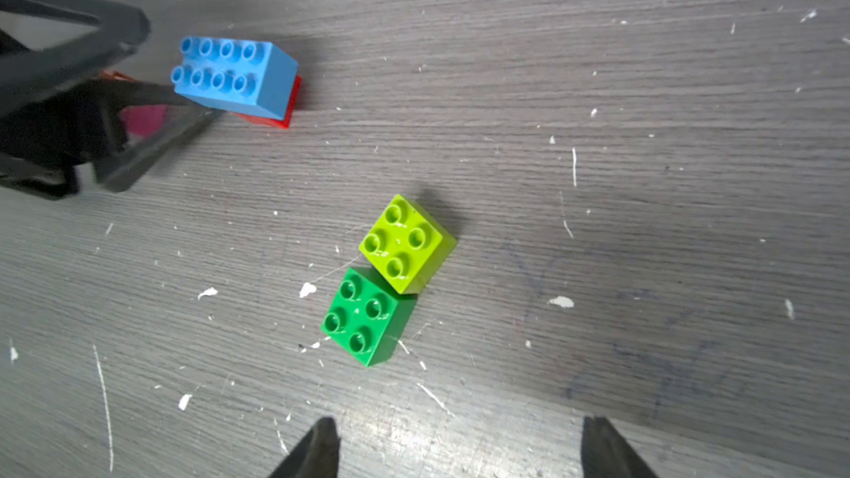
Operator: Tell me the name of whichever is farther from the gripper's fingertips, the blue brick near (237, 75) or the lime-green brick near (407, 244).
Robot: The blue brick
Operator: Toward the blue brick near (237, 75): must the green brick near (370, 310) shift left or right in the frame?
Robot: Left
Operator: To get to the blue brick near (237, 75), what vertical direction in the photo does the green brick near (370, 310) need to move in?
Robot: Up
